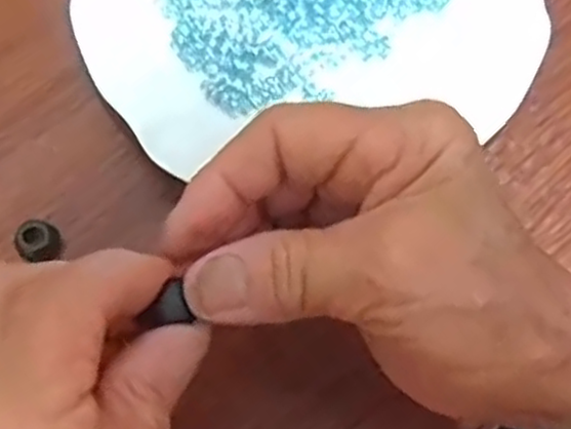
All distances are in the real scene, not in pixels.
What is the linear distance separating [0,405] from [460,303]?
0.348ft

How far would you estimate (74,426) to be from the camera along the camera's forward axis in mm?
146

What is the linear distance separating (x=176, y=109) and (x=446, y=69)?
108mm

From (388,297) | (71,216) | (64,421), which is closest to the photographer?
(64,421)

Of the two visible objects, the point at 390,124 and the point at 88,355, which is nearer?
the point at 88,355

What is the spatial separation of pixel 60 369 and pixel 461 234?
0.100m

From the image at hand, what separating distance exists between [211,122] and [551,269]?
0.145 m

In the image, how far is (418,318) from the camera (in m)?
0.182

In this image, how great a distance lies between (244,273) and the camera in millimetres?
199

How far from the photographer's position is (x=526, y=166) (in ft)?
1.005

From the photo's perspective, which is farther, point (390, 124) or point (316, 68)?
point (316, 68)

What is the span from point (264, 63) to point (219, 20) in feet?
0.088

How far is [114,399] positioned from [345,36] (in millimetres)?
189

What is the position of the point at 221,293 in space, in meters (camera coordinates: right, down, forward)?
(-0.017, 0.021, 0.196)

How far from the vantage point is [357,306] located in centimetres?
18.9

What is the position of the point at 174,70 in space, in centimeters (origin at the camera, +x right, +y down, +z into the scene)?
(-4.4, -5.7, 29.7)

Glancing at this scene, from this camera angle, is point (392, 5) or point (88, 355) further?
point (392, 5)

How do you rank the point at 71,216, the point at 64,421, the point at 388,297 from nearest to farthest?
the point at 64,421, the point at 388,297, the point at 71,216

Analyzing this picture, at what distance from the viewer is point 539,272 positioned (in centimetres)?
19.1

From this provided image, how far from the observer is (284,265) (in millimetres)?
198

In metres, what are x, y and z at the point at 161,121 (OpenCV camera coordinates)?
(-0.047, -0.035, 0.282)

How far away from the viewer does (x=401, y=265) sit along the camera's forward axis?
183mm

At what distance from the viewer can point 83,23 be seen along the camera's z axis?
0.958ft
